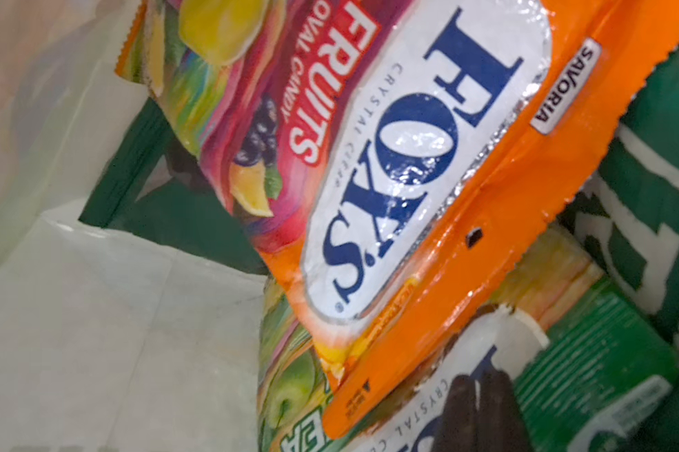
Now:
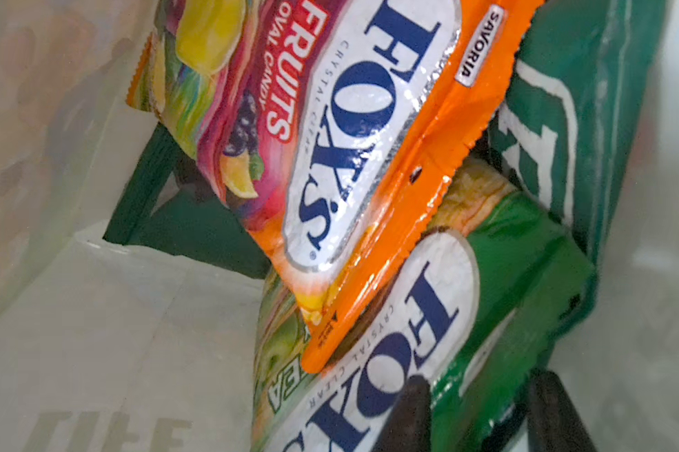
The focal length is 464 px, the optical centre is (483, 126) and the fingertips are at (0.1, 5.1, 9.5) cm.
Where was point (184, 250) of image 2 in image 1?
[173, 241]
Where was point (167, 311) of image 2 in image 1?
[155, 315]
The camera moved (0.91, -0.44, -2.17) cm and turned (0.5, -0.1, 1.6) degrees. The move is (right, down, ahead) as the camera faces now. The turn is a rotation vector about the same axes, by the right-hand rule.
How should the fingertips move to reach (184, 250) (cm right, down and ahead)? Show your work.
In image 1: (173, 241)
Lens distortion: small, but non-square pixels can throw off triangulation
Depth by eye ≈ 22.4 cm
Right of the camera ≈ -14.4 cm
Down from the camera ≈ 5.6 cm
Offset = (right, down, depth) − fingertips = (-14.4, 5.6, 22.4) − (0.1, 5.1, 9.5) = (-14.5, 0.5, 12.9) cm
Between the fingers? no
